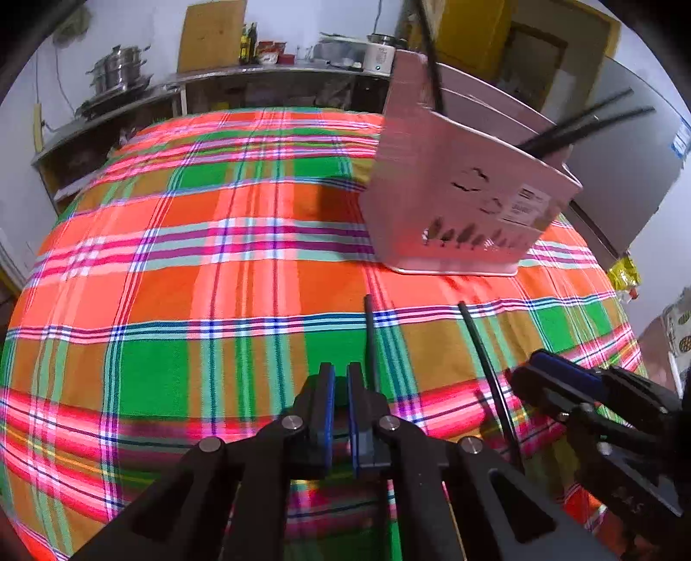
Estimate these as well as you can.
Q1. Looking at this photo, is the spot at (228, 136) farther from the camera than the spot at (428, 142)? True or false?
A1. True.

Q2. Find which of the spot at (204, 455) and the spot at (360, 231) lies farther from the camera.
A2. The spot at (360, 231).

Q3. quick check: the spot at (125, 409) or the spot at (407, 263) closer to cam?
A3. The spot at (125, 409).

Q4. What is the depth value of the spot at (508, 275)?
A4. 20.7 cm.

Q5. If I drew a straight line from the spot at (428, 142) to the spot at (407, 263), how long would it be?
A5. 8.8 cm.

